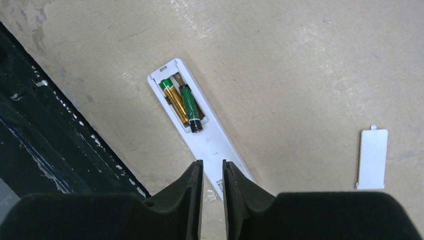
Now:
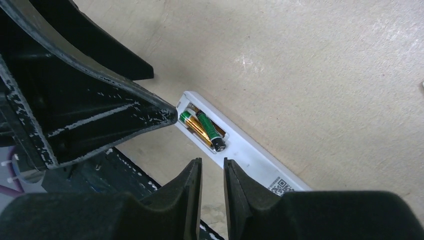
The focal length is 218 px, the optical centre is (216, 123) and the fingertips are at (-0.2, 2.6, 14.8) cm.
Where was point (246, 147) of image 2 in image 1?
[220, 136]
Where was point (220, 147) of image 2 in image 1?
[198, 130]
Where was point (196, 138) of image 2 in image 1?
[172, 110]
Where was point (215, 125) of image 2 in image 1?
[197, 106]
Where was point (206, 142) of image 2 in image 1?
[180, 118]
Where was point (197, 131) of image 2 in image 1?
[175, 104]
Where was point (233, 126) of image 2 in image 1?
[213, 111]
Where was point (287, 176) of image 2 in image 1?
[246, 171]
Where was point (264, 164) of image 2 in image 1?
[231, 156]
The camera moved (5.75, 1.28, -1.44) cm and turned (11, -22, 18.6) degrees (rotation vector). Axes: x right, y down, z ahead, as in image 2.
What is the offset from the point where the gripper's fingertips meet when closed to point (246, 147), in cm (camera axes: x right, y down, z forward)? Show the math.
In image 1: (220, 136)
Lens distortion: small
Without the rotation = (220, 136) rotated by (-11, 22, -18.6) degrees = (321, 165)
Parallax in x = 321 - 246 = 75 px
Pixels from centre = 321 - 216 = 105 px
Depth = (focal length · move right - pixels from centre · move ahead) / parallax = (218 · 5.75 - 105 · (-1.44)) / 75 = (1253.5 - (-151.2)) / 75 = 1404.7 / 75 = 18.7 cm
Right of the camera = (x - centre x) · depth / focal length = (246 - 216) · 18.7 / 218 = 2.6 cm
Down from the camera = (y - centre y) · depth / focal length = (147 - 123) · 18.7 / 218 = 2.1 cm
From the fingertips = (right, down, depth) - fingertips = (2.6, 2.1, 18.7) - (-0.2, 2.6, 14.8) = (2.8, -0.5, 3.9) cm
Between the fingers? no
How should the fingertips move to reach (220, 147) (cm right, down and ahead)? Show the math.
In image 1: (198, 130)
Lens distortion: small
Without the rotation = (198, 130) rotated by (-11, 22, -18.6) degrees = (294, 165)
Parallax in x = 294 - 220 = 74 px
Pixels from centre = 294 - 216 = 78 px
Depth = (focal length · move right - pixels from centre · move ahead) / parallax = (218 · 5.75 - 78 · (-1.44)) / 74 = (1253.5 - (-112.32)) / 74 = 1365.82 / 74 = 18.5 cm
Right of the camera = (x - centre x) · depth / focal length = (220 - 216) · 18.5 / 218 = 0.3 cm
Down from the camera = (y - centre y) · depth / focal length = (147 - 123) · 18.5 / 218 = 2.0 cm
From the fingertips = (right, down, depth) - fingertips = (0.3, 2.0, 18.5) - (-0.2, 2.6, 14.8) = (0.5, -0.6, 3.7) cm
Between the fingers? no
